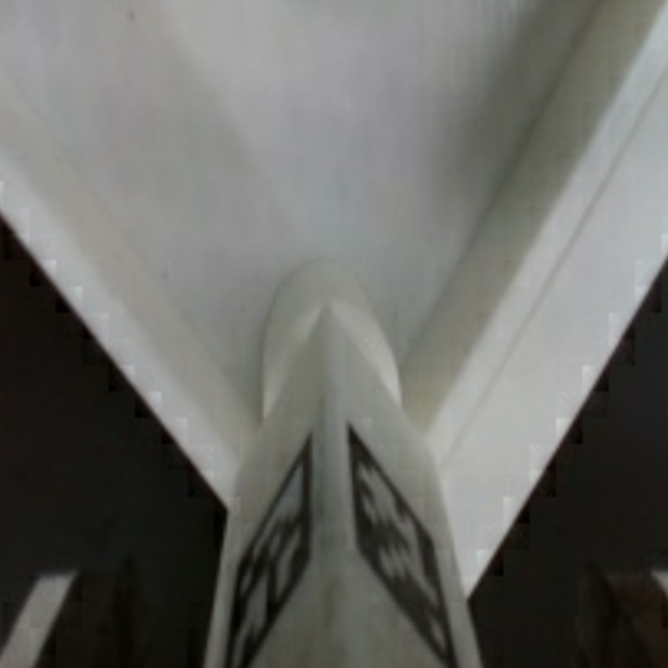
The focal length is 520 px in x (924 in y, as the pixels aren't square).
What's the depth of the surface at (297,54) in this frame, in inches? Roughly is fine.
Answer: 5in
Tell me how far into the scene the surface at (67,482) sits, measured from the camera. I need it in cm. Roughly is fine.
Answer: 15cm
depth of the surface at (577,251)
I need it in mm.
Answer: 124mm
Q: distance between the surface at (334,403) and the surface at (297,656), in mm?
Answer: 24mm
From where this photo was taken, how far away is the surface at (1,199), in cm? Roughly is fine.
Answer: 11cm
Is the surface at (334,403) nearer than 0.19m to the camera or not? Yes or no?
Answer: yes
